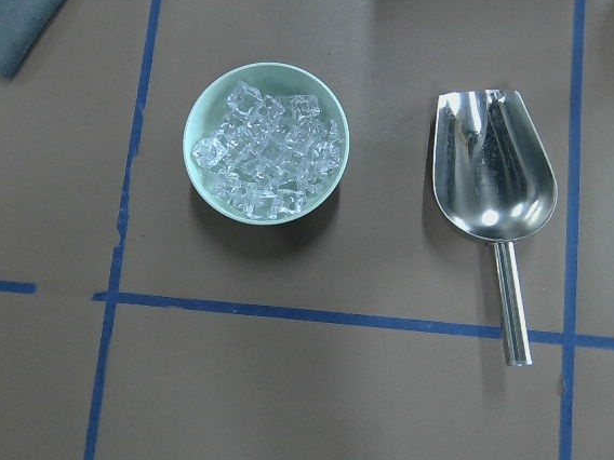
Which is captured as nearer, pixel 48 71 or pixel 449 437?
pixel 449 437

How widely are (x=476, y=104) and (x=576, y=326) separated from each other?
0.693 feet

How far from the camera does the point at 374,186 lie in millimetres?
451

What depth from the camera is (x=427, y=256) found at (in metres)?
0.44

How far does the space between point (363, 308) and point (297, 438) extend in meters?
0.12

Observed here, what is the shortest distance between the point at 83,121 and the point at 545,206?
0.42 m

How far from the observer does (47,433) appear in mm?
445

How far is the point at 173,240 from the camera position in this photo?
0.46m

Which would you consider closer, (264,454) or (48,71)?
(264,454)

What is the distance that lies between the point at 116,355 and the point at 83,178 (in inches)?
6.53

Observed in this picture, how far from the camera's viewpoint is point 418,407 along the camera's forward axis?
428mm

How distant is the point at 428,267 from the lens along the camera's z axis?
0.44 meters

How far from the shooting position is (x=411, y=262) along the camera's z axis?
44.2cm

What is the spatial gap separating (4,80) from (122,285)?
235 millimetres

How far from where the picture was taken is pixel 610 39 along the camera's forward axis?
1.486 feet

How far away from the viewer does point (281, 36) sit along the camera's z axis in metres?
0.47

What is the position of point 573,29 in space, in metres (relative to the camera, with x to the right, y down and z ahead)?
(0.247, -0.186, 0.456)

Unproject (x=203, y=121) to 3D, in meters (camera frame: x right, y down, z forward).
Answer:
(-0.087, -0.092, 0.422)

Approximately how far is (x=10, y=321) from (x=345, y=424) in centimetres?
31.5

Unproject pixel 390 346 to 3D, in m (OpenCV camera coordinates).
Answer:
(0.073, 0.101, 0.435)
